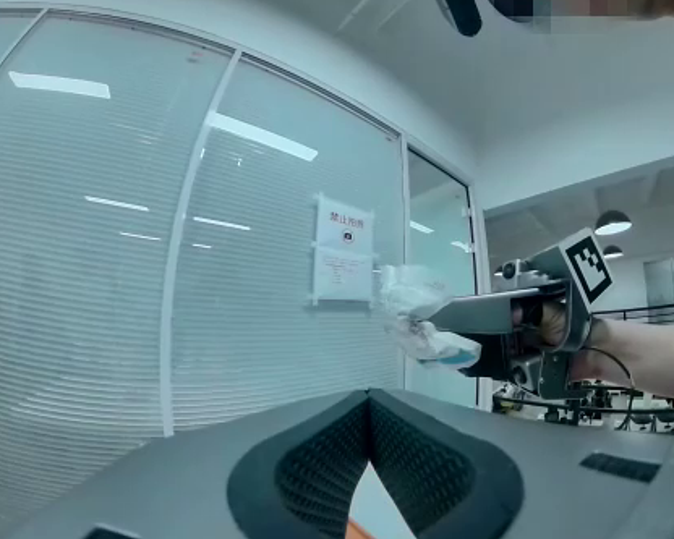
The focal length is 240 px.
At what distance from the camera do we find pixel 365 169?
1205 millimetres

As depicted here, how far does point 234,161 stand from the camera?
861mm

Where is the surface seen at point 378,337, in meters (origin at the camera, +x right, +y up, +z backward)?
(0.190, -0.323, -1.121)

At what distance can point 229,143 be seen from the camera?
0.85 m

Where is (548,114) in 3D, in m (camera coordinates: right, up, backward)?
(1.738, 1.329, -1.391)

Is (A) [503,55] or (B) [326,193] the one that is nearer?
(B) [326,193]

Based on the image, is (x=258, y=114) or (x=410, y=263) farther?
(x=410, y=263)

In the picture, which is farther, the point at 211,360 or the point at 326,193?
the point at 326,193

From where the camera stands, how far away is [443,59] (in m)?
1.52

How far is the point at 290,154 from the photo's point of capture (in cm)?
99.0

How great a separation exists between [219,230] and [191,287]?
211 millimetres

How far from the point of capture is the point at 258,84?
3.068ft

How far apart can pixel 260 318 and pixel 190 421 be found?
16.64 inches

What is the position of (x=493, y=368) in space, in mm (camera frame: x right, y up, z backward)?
(146, -96, -196)

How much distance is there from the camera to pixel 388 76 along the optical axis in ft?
4.63

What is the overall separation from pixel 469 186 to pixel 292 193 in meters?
1.62

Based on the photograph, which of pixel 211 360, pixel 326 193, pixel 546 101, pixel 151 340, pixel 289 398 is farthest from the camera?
pixel 546 101

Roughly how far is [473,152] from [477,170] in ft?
0.65

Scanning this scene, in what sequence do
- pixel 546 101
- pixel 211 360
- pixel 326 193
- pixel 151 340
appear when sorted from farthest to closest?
pixel 546 101
pixel 326 193
pixel 211 360
pixel 151 340

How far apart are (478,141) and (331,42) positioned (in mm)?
1643

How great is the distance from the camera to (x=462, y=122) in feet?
6.34

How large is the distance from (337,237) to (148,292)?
28.77 inches

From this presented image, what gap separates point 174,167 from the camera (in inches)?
29.53
